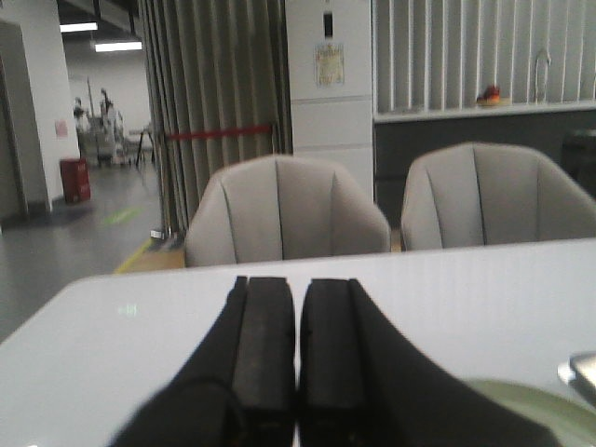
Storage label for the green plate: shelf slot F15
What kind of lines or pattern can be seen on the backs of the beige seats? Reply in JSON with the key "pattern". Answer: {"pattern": "vertical seams"}
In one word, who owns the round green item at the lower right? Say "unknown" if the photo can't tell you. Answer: Unknown
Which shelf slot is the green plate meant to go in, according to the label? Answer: The green plate is meant to go in shelf slot F15.
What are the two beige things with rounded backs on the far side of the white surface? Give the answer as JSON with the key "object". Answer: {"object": "chairs"}
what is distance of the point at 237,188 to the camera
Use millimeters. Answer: 1122 millimeters
